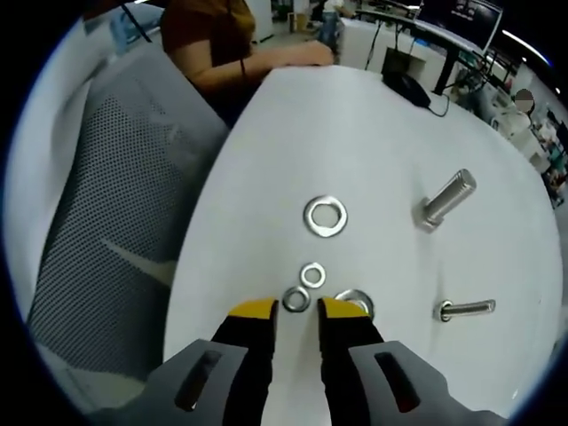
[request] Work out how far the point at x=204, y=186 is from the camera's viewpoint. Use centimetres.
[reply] 17.2 cm
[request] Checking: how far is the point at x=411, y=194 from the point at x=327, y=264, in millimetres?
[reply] 110 mm
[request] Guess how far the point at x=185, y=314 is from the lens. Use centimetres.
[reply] 11.9 cm
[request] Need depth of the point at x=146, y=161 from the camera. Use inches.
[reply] 5.5 in
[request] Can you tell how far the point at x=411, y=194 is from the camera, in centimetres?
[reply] 15.9 cm
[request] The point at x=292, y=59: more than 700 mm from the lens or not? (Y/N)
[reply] N
